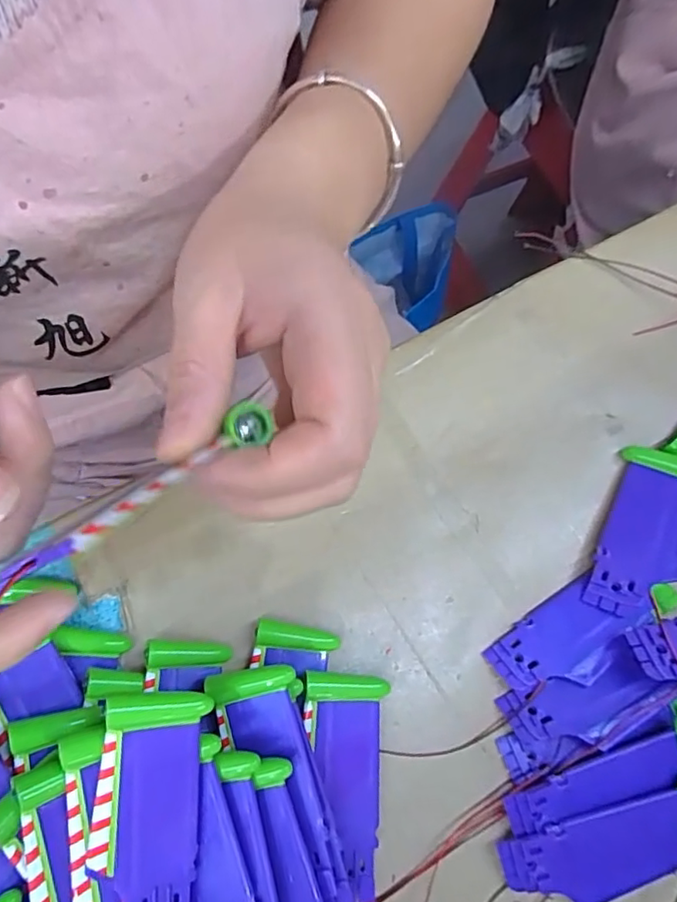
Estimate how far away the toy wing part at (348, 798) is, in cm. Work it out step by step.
Endpoints: (375, 677), (358, 901)
Real size ≈ 9.6 cm
Size in pixels = √((375 − 358)² + (901 − 677)²) = 225 px
Focal length ≈ 570 px
Distance from the camera = focal length × real size / size in pixels = 570 × 9.6 / 225 = 24.3 cm
